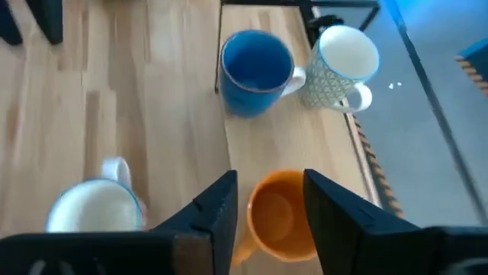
To aim at the darker orange mug at (281, 212), where should the TCP go, across and up or down? Round it.
Answer: right by 1 inch, down by 6 inches
What about the glossy blue mug at (255, 70), within 6 inches of the jaw tips? Answer yes or no.
Answer: no
Checking: how far is the darker orange mug at (281, 212) from my camera right now? Round it.
Answer: ~13 inches
How far off is the cream mug at (342, 64) from whoever took this picture? Round it.
Answer: ~12 inches
Should you shift left or right to be lined up with the cream mug at (342, 64)?
Answer: right
